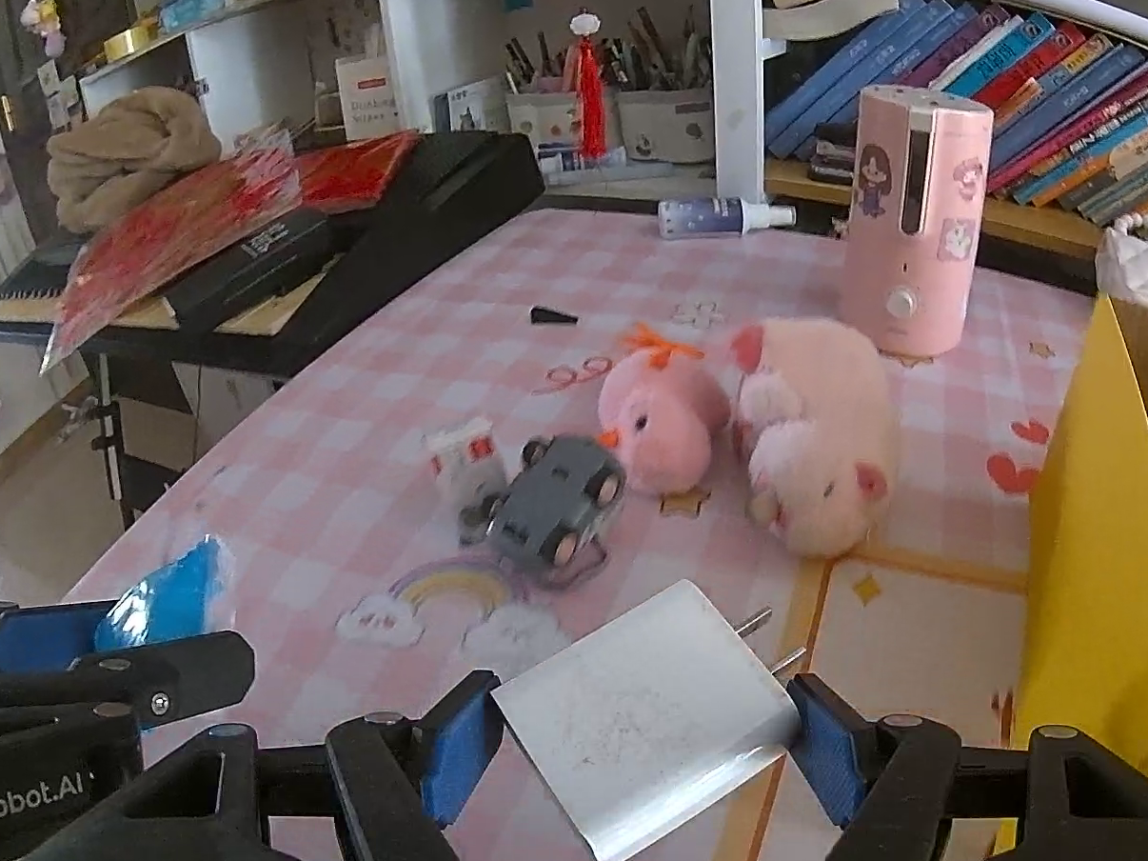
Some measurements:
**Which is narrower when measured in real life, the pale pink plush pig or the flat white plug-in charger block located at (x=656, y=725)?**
the flat white plug-in charger block

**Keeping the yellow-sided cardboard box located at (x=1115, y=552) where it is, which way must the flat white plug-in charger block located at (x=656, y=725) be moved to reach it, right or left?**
right

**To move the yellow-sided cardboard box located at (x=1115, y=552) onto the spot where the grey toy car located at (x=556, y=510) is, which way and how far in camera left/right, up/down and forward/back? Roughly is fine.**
7 inches to the left, then 1 inch up, then 4 inches forward

